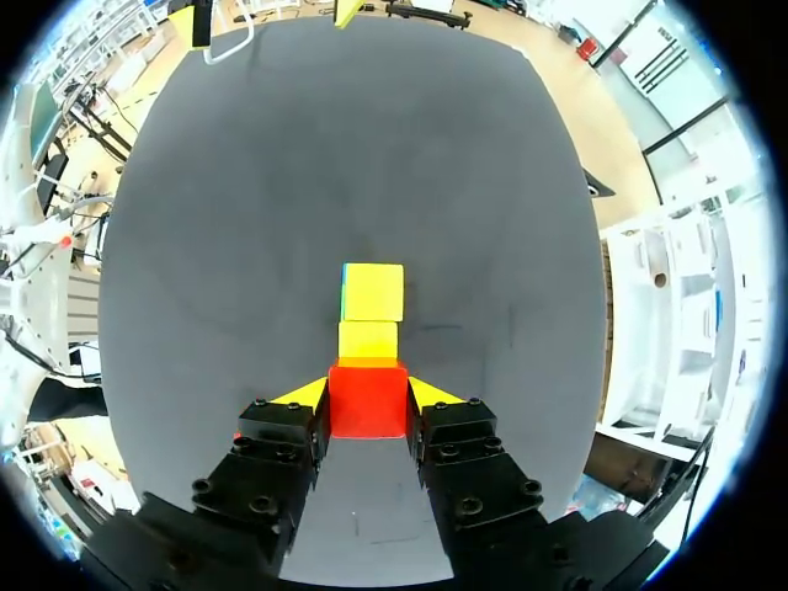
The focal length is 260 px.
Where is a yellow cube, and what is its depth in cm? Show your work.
Pixel: (373, 288)
Edge pixels: (342, 292), (403, 292)
Span in pixels = 403 - 342 = 61 px
Physical span ≈ 3.1 cm
Distance from the camera = focal length · physical span / span in pixels = 260 · 3.1 / 61 = 13.2 cm
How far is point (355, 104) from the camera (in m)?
0.242
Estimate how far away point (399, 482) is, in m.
0.200
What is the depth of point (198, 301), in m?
0.204
